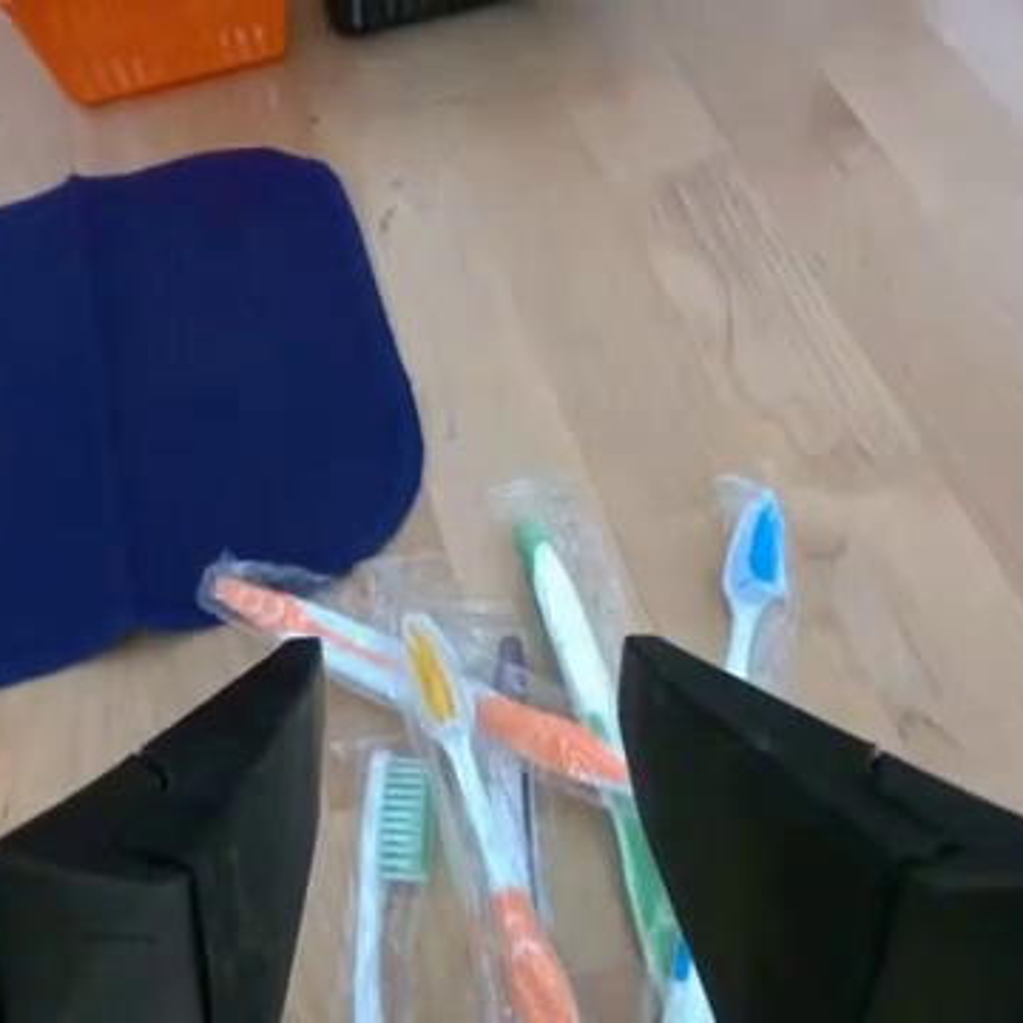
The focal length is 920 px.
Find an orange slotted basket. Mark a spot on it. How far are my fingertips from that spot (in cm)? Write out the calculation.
Where the fingertips would meet: at (468, 672), depth ~ 10.9 cm
Orange slotted basket: at (120, 46), depth ~ 34.5 cm
Forward = object depth - fingertip depth = 34.5 - 10.9 = 23.6 cm
Right of the fingertips ~ -10.8 cm
Down from the fingertips ~ -19.6 cm
Straight-line distance = sqrt(forward**2 + right**2 + down**2) = sqrt(23.6**2 + (-10.8)**2 + (-19.6)**2) = 32.5 cm
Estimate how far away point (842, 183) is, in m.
0.310
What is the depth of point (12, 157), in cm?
36.1
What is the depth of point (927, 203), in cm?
30.2
